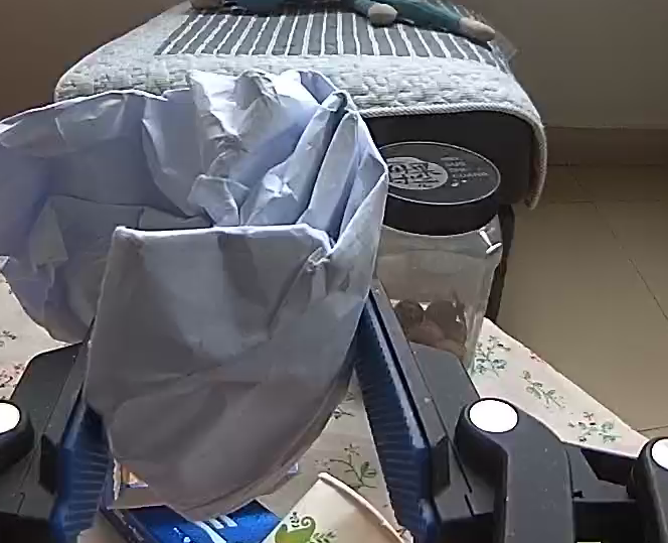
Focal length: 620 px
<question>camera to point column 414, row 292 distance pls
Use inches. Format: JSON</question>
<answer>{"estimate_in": 15.2}</answer>
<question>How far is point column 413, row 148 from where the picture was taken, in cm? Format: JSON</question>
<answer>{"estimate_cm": 41.2}</answer>
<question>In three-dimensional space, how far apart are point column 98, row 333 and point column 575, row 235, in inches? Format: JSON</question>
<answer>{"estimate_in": 44.3}</answer>
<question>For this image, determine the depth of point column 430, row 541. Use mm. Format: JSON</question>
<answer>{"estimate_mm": 72}</answer>
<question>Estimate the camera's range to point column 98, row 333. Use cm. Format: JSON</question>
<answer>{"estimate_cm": 7.9}</answer>
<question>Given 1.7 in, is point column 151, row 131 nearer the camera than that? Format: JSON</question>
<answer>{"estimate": false}</answer>
